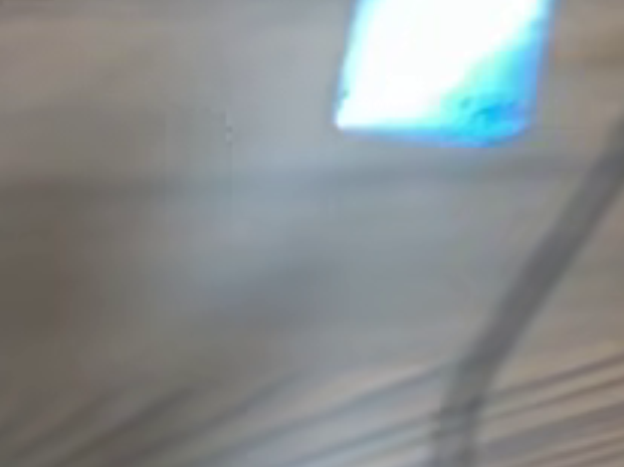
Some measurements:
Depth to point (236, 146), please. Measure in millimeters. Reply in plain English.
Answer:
The z-distance from the camera to point (236, 146) is 445 mm.
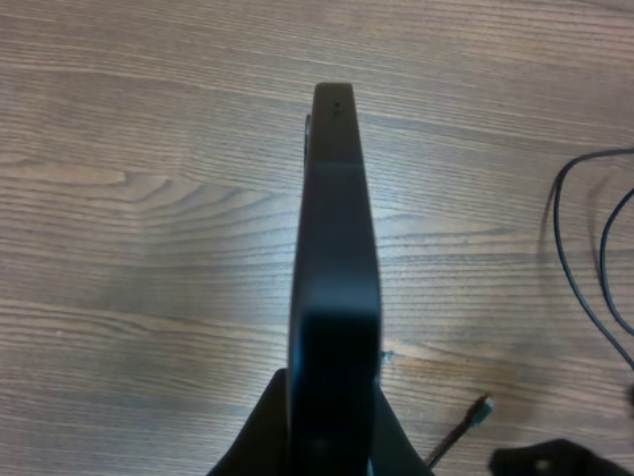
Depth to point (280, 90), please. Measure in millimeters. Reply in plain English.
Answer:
The z-distance from the camera to point (280, 90) is 408 mm.
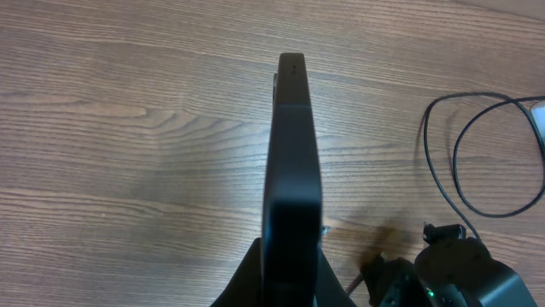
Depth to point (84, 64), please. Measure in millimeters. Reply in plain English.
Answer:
The z-distance from the camera to point (84, 64) is 370 mm.
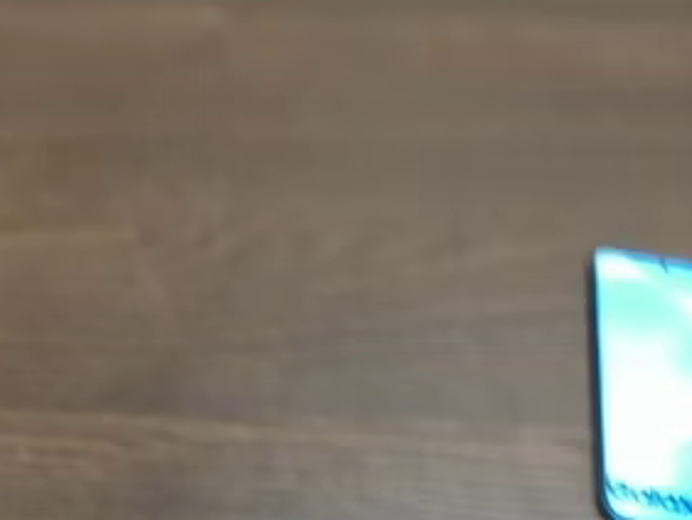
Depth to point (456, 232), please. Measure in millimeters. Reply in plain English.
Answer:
The z-distance from the camera to point (456, 232) is 469 mm.
